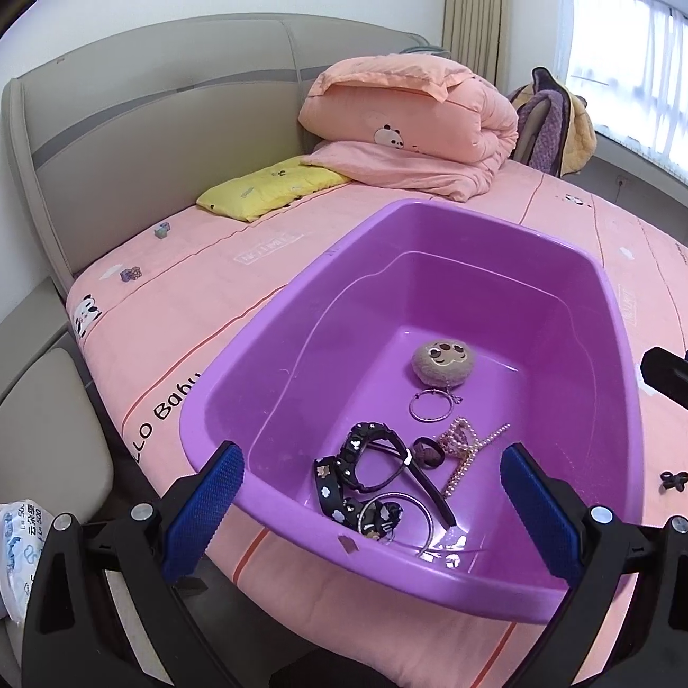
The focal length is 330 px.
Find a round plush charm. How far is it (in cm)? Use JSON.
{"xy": [444, 361], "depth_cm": 37.8}
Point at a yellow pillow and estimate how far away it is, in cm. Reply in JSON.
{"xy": [267, 188], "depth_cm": 76.0}
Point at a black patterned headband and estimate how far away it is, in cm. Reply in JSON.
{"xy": [328, 488], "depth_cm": 28.0}
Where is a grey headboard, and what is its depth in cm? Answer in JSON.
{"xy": [161, 138], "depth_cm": 57.3}
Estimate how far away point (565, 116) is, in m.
1.045
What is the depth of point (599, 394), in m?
0.208
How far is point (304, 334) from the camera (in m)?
0.245
